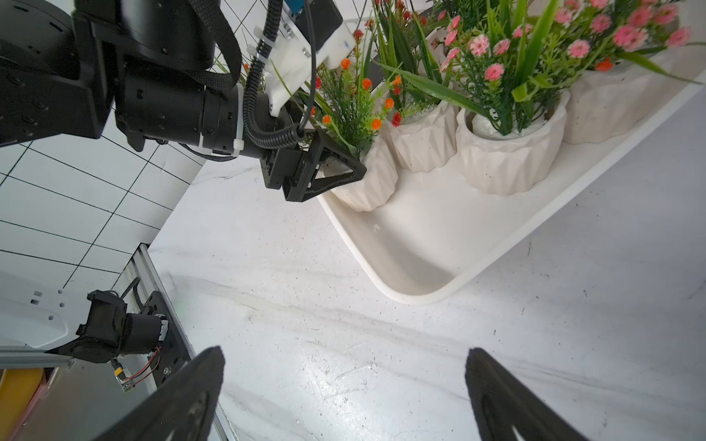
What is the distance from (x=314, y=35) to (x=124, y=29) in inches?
4.67

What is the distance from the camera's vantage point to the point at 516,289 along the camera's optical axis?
241 millimetres

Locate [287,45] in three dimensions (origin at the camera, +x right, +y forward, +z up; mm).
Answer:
(-43, 189, 124)

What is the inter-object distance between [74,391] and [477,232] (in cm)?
86.1

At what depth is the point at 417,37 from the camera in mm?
251

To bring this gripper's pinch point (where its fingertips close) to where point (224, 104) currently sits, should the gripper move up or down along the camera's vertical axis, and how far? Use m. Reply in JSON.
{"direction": "up", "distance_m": 0.137}

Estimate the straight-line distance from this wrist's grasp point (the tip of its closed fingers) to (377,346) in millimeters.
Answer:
209

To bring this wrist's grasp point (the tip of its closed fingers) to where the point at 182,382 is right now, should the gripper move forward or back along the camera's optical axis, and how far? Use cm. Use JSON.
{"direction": "back", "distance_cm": 2.4}

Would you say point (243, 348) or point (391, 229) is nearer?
point (391, 229)

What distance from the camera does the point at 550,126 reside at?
0.205 metres

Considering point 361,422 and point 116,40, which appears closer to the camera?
point 116,40

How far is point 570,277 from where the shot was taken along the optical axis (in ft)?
0.740

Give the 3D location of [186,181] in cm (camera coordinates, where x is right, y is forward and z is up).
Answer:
(-45.3, 71.5, 10.5)

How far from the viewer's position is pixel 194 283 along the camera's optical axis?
487 millimetres

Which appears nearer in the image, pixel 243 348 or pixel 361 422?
pixel 361 422

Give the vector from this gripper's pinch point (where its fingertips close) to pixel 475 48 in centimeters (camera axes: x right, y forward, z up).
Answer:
(8.6, 6.7, 15.6)

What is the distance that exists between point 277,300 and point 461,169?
0.312m

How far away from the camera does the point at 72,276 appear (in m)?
0.602

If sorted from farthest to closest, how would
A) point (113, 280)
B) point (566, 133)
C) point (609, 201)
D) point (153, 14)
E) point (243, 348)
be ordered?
1. point (113, 280)
2. point (243, 348)
3. point (566, 133)
4. point (609, 201)
5. point (153, 14)

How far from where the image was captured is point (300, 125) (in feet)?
0.637

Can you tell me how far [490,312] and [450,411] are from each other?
0.306 feet

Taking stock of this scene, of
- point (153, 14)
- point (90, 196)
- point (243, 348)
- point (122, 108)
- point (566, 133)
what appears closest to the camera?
point (153, 14)

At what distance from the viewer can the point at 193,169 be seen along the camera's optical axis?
0.718 metres

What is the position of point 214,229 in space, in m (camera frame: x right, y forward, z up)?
(-0.274, 0.526, -0.018)

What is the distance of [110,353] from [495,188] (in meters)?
0.591

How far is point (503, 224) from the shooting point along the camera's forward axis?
10.48 inches

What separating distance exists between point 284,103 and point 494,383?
0.737 feet
